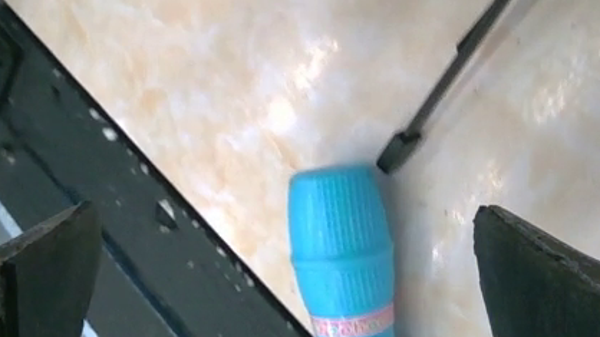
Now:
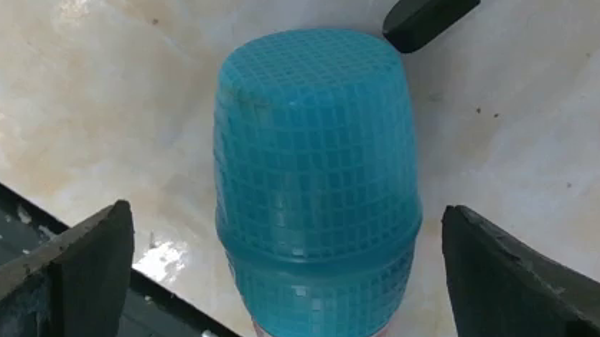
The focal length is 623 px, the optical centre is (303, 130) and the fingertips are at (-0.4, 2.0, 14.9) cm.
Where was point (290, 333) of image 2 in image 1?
[322, 309]
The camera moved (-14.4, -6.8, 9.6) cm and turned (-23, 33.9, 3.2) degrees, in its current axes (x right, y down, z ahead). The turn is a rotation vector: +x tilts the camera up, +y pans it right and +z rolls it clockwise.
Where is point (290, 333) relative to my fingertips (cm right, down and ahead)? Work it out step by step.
Same point in image 1: (322, 309)
Lens distortion: small
With the camera's turn undone = (322, 309) rotated by (23, -33.9, -3.2) degrees = (-83, 65)
Disparity in x = -83 − 290 = -373 px
Pixels from centre = -83 − 303 = -386 px
Depth = (focal length × move right − pixels from centre × move ahead) ÷ disparity = (623 × (-14.4) − (-386) × 9.6) ÷ (-373) = (-8971.2 − (-3705.6)) ÷ (-373) = -5265.6 ÷ (-373) = 14.1 cm
Right of the camera = (x − centre x) × depth ÷ focal length = (290 − 303) × 14.1 ÷ 623 = -0.3 cm
Down from the camera = (y − centre y) × depth ÷ focal length = (333 − 130) × 14.1 ÷ 623 = 4.6 cm
From the fingertips = (right, down, depth) − fingertips = (-0.3, 4.6, 14.1) − (-0.4, 2.0, 14.9) = (0.1, 2.6, -0.8) cm
Would the fingertips close on that exact spot? maybe
